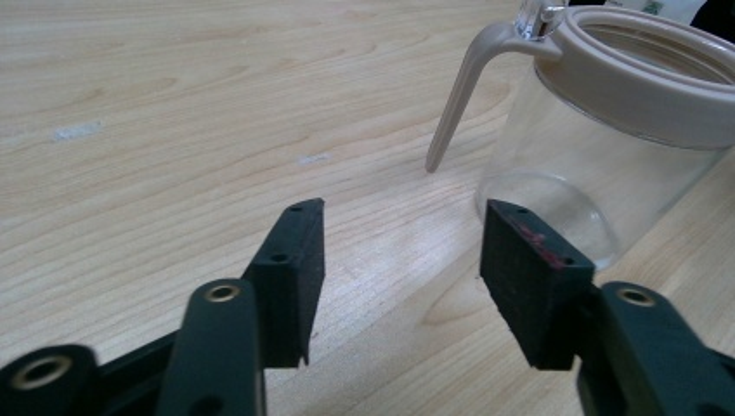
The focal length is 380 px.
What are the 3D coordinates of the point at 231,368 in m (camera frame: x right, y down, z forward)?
(-0.018, 0.022, 0.051)

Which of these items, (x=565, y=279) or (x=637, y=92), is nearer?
(x=565, y=279)

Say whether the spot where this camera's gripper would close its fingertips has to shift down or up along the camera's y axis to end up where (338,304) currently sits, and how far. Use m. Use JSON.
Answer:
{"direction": "down", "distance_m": 0.031}

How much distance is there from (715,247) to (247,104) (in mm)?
283

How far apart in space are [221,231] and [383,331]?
0.276ft

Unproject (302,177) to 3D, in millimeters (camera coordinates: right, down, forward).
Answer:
(-35, -16, 199)

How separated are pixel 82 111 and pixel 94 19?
0.131 meters

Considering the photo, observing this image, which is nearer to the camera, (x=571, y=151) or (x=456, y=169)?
(x=571, y=151)

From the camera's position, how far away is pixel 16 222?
0.157 m

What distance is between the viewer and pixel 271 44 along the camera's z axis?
0.303 m

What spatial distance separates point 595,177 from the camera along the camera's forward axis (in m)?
0.143

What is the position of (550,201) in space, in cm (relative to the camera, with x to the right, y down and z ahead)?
(7.7, -0.3, 15.8)

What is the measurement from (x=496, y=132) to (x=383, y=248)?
134mm

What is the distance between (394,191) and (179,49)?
0.203m

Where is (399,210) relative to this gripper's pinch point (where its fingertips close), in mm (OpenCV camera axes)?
(7, -6, 79)

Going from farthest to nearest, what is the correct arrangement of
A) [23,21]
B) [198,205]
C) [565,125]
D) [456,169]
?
[23,21] > [456,169] > [198,205] > [565,125]

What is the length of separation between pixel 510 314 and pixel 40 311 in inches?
6.20

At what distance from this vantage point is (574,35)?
129mm

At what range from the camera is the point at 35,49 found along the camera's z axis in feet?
0.821

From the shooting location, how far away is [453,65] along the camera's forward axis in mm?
322

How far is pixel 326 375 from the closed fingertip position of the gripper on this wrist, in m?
0.059

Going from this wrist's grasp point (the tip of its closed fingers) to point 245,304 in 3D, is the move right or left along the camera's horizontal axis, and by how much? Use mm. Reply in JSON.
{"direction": "left", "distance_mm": 30}

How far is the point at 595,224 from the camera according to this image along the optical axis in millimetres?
155

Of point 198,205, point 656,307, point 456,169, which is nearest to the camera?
point 656,307

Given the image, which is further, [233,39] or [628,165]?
[233,39]

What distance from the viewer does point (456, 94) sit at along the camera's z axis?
0.156 meters

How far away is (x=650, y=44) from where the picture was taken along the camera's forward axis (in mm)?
160
